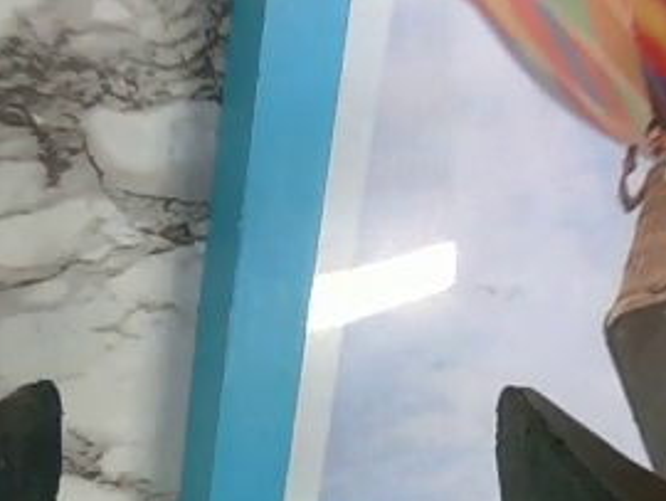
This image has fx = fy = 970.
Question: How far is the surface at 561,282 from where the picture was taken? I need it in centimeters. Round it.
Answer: 27 centimeters.

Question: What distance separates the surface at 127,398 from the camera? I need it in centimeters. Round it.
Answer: 23 centimeters.

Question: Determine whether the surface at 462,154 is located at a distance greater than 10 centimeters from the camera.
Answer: Yep.

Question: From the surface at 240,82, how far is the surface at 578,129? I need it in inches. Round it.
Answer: 4 inches.

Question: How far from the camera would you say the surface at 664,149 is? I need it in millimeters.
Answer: 275 millimeters.

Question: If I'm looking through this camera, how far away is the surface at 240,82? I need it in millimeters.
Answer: 214 millimeters.

